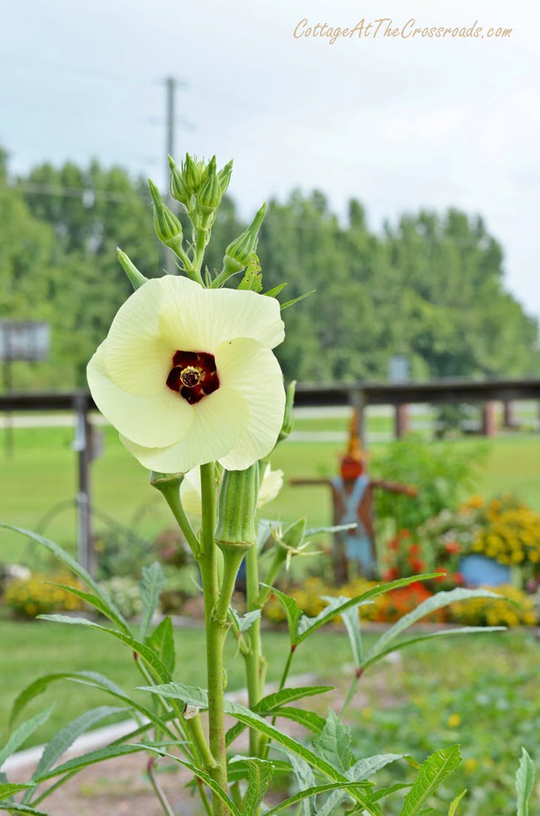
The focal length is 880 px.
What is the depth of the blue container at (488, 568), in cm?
553.1
